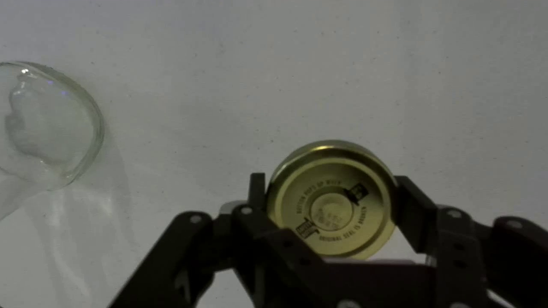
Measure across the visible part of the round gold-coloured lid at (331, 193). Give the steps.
Actual size ≈ 6.2 cm
Endpoints: (284, 161), (390, 234)
Size in the image = √((390 − 284)² + (234 − 161)²) = 129 px
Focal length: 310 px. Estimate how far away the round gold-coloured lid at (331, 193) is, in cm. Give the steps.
Distance from the camera = focal length × actual size / size in the image = 310 × 6.2 / 129 = 14.9 cm
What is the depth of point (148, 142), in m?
0.246
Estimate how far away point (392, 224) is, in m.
0.150
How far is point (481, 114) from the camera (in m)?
0.235
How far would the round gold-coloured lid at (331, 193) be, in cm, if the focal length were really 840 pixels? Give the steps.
Distance from the camera = focal length × actual size / size in the image = 840 × 6.2 / 129 = 40.4 cm
